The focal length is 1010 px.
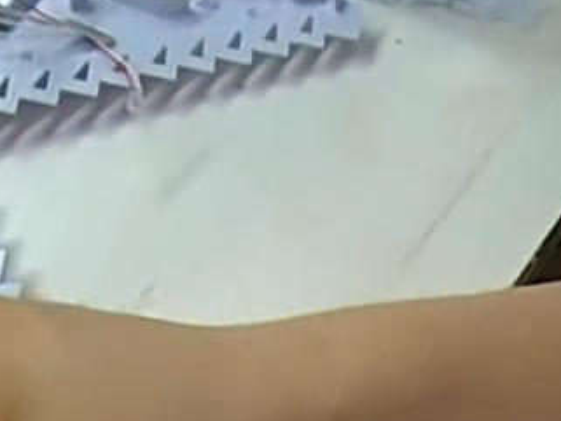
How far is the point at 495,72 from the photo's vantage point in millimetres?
396

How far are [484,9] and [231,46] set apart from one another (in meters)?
0.11

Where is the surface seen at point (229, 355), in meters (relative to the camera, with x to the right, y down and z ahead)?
(-0.012, 0.034, 0.232)

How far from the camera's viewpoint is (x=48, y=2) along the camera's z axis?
1.258ft

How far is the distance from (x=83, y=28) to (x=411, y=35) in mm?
129

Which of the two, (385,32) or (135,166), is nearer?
(135,166)

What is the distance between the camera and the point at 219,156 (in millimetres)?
369

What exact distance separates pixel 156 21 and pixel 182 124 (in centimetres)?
4.3

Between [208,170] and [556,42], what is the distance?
0.488 ft

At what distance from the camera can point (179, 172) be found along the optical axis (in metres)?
0.36

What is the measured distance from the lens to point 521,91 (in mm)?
392

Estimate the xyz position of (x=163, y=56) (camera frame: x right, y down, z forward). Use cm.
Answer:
(-4.4, -5.7, 37.4)

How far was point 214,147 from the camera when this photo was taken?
37.2 cm

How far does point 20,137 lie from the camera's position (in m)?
0.36

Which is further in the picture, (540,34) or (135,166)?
(540,34)

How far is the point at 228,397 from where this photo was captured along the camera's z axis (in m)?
0.22

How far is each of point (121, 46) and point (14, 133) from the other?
0.169 feet

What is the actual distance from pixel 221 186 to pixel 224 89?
4.2 centimetres

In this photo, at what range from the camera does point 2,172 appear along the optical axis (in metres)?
0.35

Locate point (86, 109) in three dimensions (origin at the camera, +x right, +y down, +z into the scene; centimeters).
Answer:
(-7.1, -3.7, 36.9)
